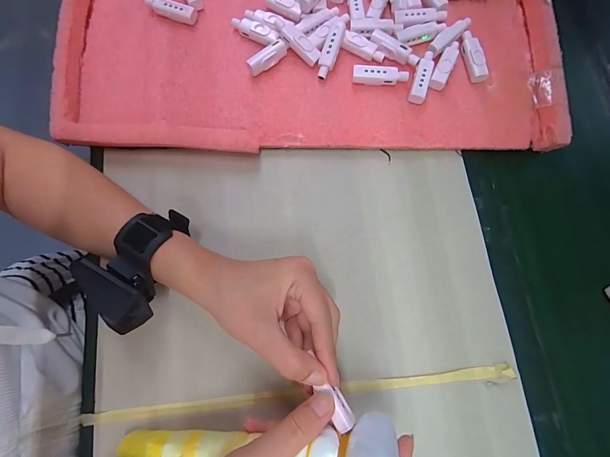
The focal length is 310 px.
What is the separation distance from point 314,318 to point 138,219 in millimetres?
160

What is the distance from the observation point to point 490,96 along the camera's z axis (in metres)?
0.32

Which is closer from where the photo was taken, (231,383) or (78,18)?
(231,383)

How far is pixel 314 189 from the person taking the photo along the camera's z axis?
315 mm

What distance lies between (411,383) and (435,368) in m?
0.03

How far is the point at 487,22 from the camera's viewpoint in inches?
13.41

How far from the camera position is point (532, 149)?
0.32 m

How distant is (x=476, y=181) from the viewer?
31.6 cm

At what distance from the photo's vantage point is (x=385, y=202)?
314 mm

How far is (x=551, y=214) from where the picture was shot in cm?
32.8

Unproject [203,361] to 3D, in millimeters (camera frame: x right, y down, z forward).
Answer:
(-92, 120, 279)

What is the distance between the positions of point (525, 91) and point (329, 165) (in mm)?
219

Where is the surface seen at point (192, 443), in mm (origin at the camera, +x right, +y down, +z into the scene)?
(-83, 159, 228)

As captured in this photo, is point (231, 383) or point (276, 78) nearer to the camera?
point (231, 383)

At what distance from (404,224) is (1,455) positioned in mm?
329

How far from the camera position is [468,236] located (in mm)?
302

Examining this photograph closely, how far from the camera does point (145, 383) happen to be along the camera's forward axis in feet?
0.89

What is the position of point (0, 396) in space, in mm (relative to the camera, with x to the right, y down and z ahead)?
(-177, 98, 178)

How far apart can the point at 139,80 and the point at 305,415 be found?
35.0cm

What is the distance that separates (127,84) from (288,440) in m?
0.36

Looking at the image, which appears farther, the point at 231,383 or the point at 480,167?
the point at 480,167
